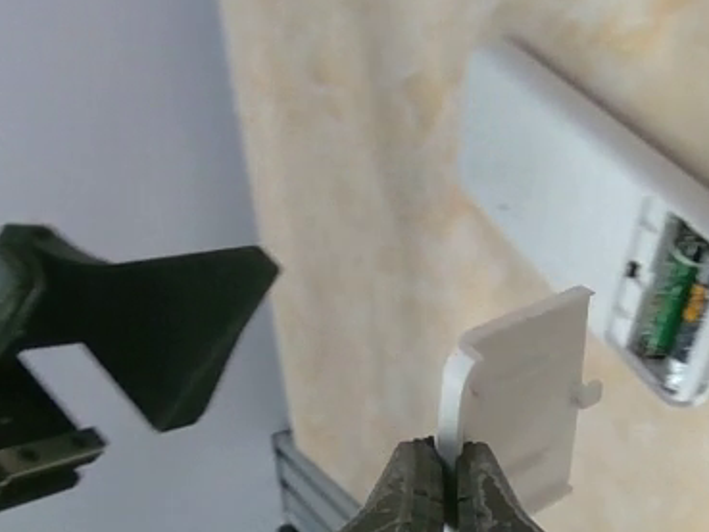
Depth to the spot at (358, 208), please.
approx. 44.6 cm
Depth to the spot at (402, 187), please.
approx. 38.6 cm
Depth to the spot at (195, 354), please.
approx. 28.4 cm
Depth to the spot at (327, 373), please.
approx. 55.8 cm
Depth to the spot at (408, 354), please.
approx. 41.5 cm
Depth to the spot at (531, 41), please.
approx. 27.1 cm
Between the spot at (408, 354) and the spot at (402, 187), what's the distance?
approx. 8.5 cm
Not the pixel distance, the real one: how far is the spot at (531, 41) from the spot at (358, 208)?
approx. 18.8 cm
